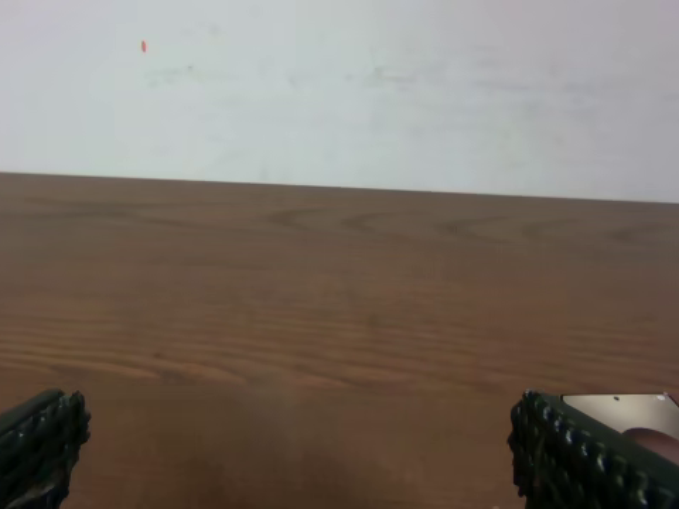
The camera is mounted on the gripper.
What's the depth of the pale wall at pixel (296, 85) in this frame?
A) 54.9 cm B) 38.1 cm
A) 54.9 cm

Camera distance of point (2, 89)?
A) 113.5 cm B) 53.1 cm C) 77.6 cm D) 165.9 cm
B) 53.1 cm

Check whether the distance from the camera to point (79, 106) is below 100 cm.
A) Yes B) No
A) Yes

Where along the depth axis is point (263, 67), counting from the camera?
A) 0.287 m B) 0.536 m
B) 0.536 m

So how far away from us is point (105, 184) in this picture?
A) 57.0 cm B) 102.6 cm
A) 57.0 cm

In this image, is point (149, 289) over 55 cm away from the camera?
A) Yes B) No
B) No

